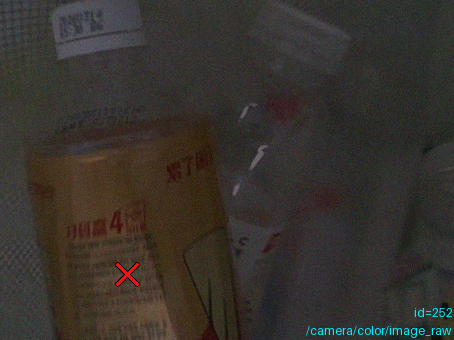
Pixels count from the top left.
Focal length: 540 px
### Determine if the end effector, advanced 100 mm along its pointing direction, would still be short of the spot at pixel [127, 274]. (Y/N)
N

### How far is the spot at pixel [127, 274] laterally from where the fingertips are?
10 mm left

